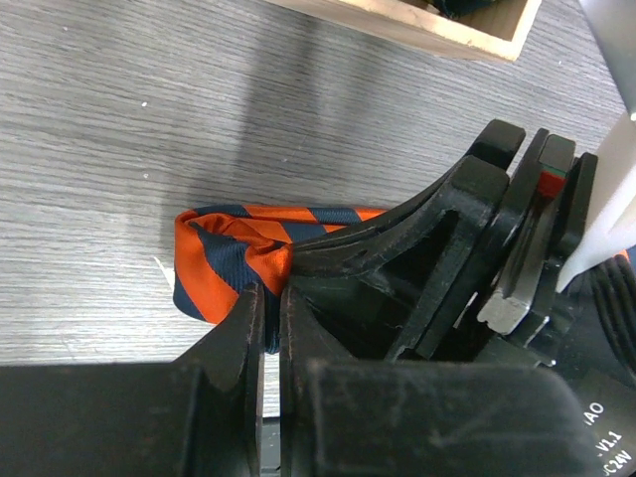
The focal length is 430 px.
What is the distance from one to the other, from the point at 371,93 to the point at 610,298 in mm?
141

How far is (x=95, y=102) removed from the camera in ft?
0.53

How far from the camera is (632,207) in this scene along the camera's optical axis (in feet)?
0.29

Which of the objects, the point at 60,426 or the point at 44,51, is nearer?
the point at 60,426

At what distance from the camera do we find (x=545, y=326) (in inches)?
3.40

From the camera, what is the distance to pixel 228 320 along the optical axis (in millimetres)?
106

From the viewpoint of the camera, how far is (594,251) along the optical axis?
0.09 m

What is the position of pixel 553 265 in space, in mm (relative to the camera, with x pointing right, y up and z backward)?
(47, -6, -91)

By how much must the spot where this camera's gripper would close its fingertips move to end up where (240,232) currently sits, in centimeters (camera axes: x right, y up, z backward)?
(-1.6, 2.2, -3.3)

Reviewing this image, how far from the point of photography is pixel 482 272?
99 mm

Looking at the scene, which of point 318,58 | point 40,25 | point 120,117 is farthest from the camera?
point 318,58

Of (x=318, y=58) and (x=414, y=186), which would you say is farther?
(x=414, y=186)

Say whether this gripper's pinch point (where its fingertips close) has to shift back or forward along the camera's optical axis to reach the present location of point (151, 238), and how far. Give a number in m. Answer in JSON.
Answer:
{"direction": "forward", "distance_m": 0.045}

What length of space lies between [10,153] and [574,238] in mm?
184

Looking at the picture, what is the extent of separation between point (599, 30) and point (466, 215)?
3.9 cm

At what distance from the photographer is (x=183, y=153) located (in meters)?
0.18

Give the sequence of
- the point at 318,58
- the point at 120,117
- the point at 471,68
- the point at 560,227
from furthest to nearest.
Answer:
1. the point at 471,68
2. the point at 318,58
3. the point at 120,117
4. the point at 560,227

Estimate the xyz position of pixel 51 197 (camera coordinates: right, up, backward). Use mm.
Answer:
(-110, 17, -167)

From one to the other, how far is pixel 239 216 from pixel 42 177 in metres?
0.08

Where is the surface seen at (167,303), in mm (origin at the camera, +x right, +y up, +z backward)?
(-76, -33, -211)

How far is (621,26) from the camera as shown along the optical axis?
0.07m

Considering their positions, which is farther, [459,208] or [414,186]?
[414,186]

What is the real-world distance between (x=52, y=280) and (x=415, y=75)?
0.646ft

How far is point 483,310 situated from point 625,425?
0.164 ft

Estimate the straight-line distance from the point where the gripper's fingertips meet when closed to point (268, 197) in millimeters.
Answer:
73

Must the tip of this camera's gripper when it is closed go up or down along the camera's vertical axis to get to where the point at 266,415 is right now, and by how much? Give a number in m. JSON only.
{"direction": "down", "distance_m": 0.024}

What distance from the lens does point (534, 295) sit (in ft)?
0.27
